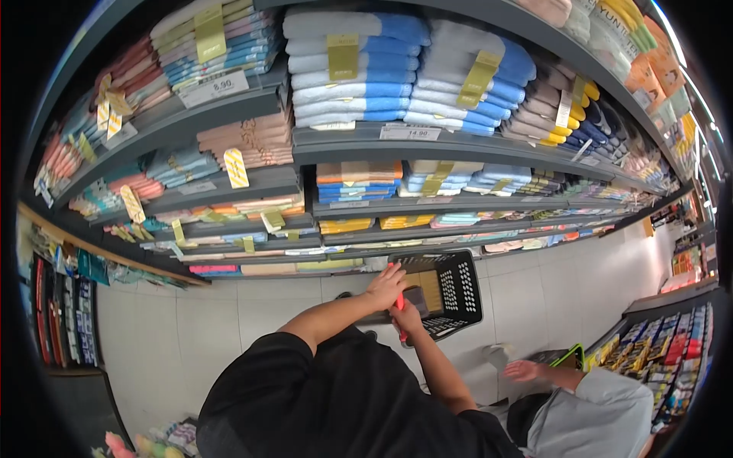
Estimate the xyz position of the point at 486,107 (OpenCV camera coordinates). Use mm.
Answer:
(190, -217, 327)

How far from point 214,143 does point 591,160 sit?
3.051 feet

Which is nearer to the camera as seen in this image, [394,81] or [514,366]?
[394,81]

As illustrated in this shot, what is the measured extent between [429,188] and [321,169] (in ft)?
0.918

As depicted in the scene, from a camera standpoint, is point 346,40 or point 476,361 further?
point 476,361

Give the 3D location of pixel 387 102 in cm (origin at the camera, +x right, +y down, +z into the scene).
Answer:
(1.9, -21.0, 33.3)

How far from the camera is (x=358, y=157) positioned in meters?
0.477

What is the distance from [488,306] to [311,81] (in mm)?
1959

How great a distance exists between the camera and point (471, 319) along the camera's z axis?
1.105 metres

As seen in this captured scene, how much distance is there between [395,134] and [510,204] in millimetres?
573

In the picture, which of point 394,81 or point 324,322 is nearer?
point 394,81

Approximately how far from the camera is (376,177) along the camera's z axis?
525 mm

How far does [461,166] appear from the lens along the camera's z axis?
1.758 ft

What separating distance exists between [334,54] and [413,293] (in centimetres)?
135.8

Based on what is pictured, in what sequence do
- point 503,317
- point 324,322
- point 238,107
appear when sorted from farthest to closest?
point 503,317
point 324,322
point 238,107

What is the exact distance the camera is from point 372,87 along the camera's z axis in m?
0.306

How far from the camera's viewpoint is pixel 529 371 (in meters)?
0.718

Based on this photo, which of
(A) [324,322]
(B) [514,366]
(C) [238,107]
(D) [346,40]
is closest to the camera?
(D) [346,40]

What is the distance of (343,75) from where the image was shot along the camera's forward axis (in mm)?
269

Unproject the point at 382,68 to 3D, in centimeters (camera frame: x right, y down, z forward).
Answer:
(1.0, -23.9, 27.5)

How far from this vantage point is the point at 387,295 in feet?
2.001

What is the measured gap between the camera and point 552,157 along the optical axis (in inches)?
17.71

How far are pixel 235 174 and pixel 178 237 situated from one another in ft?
1.466
